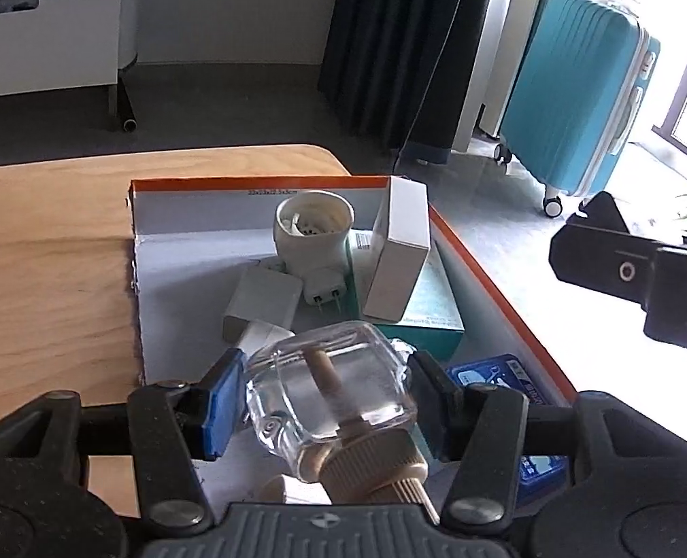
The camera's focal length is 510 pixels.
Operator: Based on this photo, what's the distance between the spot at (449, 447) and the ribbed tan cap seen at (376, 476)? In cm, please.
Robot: About 2.1 cm apart.
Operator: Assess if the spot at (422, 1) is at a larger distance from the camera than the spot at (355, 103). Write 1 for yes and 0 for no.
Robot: 0
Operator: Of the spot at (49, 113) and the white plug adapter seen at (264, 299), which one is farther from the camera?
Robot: The spot at (49, 113) is farther.
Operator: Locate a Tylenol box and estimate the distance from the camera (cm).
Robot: No Tylenol box in view, so I can't say.
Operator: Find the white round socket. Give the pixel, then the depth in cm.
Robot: (313, 224), 34.9 cm
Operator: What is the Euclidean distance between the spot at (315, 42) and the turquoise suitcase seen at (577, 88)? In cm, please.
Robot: It comes to 90.6 cm.
